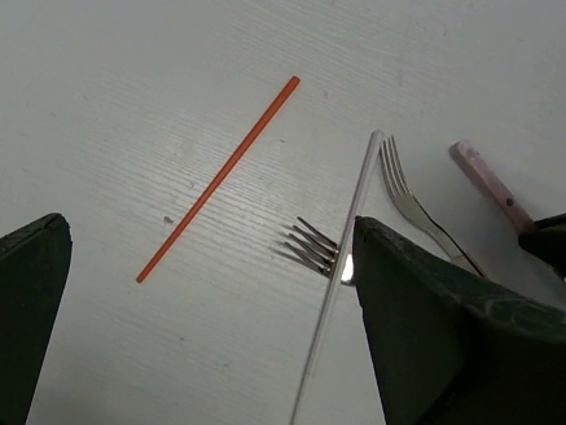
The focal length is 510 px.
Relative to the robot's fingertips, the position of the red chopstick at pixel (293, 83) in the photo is higher.
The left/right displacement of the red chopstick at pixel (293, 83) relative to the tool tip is 5 centimetres to the right.
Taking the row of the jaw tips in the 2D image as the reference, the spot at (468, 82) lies above it.
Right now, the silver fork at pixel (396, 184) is 27 centimetres from the gripper tips.
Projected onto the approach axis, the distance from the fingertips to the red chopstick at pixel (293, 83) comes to 22 centimetres.
